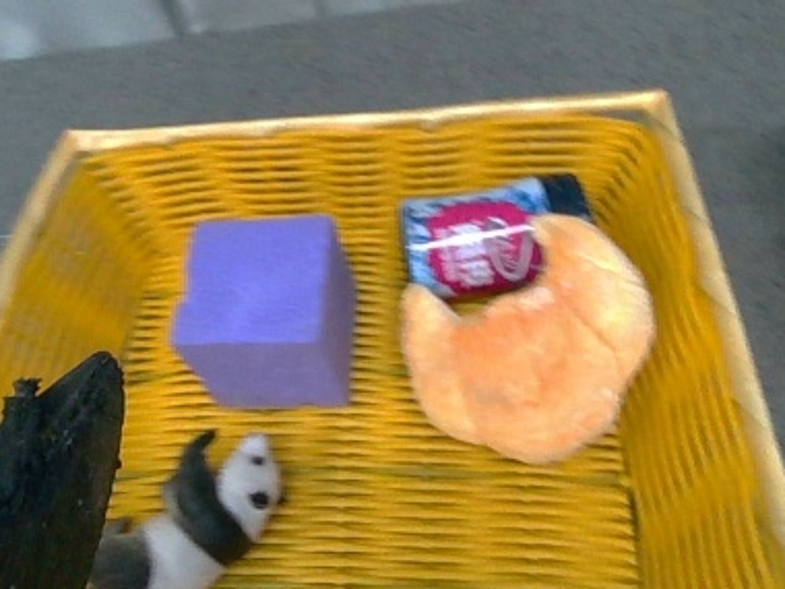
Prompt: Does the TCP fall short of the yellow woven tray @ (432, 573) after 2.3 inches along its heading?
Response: yep

